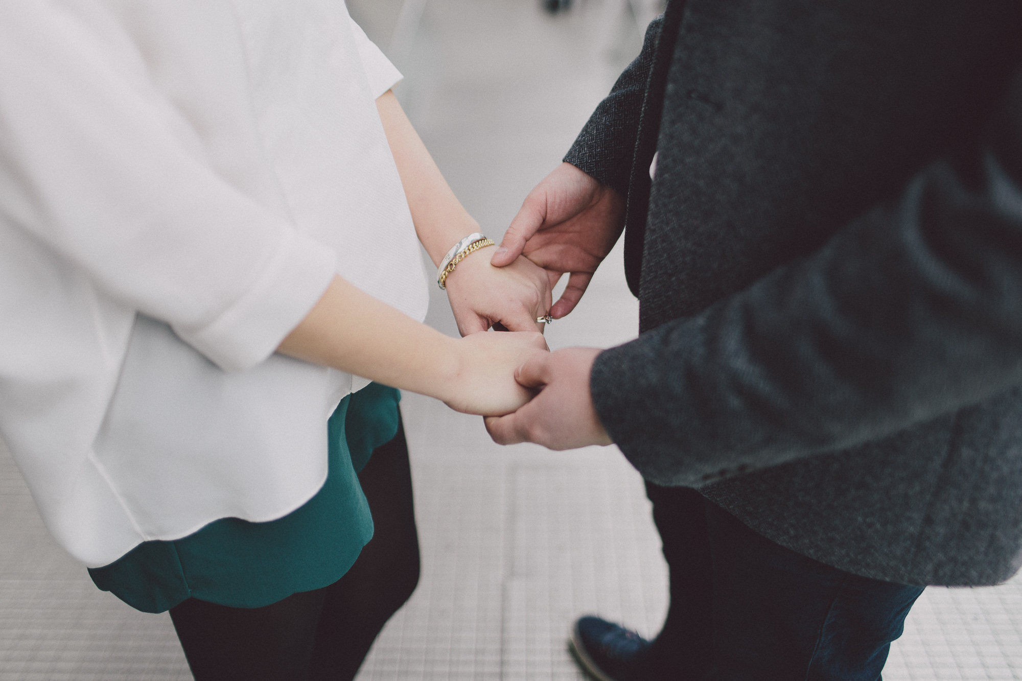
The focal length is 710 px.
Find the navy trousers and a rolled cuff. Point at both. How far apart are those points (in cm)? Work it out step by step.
Navy trousers: pixel (763, 604), depth ~ 73.1 cm
Rolled cuff: pixel (268, 306), depth ~ 53.8 cm
Gap in the image plane ~ 53.1 cm
Depth gap = 73.1 - 53.8 = 19.3 cm
Distance = sqrt(gap in the image plane**2 + depth gap**2) = sqrt(53.1**2 + 19.3**2) = 56.5 cm
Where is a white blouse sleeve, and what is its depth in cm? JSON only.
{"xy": [374, 64], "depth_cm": 81.7}
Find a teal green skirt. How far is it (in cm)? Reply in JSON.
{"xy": [273, 543], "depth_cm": 67.2}
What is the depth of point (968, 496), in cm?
58.6
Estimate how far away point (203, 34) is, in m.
0.503
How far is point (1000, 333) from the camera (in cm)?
46.1
